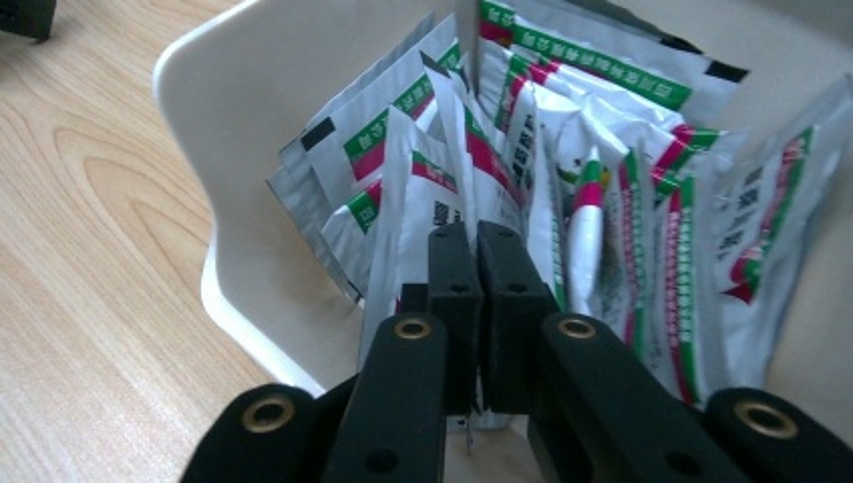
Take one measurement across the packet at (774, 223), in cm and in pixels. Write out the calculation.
Actual span ≈ 2.5 cm
Opposite edges: (723, 205), (805, 234)
Apparent span = √((805 − 723)² + (234 − 205)²) = 87 px
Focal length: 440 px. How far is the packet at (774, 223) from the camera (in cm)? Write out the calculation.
Distance = focal length × actual span ÷ apparent span = 440 × 2.5 ÷ 87 = 12.6 cm
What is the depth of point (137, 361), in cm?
16.1
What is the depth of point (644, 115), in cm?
13.3
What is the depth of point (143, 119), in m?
0.222
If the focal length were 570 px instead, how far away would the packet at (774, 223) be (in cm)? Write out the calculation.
Distance = focal length × actual span ÷ apparent span = 570 × 2.5 ÷ 87 = 16.4 cm
